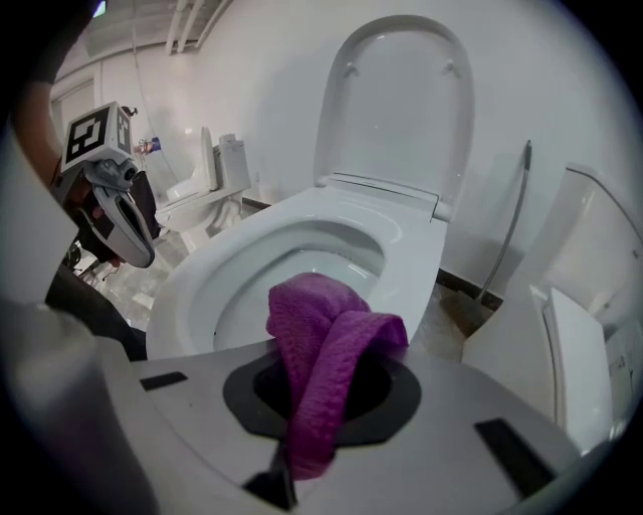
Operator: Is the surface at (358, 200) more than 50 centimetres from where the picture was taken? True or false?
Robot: False.
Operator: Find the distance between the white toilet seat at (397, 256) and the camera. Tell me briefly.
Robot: The white toilet seat at (397, 256) sits about 22.0 centimetres away.
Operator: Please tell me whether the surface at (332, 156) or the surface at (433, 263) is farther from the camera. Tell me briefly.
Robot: The surface at (332, 156) is the farther one.
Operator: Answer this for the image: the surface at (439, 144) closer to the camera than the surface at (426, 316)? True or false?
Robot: True.
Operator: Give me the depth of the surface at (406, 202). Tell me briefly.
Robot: Looks like 32.7 centimetres.
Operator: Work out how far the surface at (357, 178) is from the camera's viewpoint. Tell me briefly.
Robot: Close to 39.9 centimetres.
